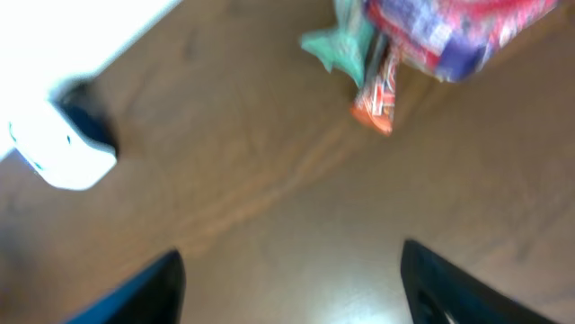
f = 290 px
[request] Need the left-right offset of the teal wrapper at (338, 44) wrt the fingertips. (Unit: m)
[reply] right by 0.058
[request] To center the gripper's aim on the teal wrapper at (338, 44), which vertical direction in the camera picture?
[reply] up
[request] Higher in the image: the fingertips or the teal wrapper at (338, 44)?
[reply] the teal wrapper at (338, 44)
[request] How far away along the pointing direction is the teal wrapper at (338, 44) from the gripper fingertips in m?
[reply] 0.278
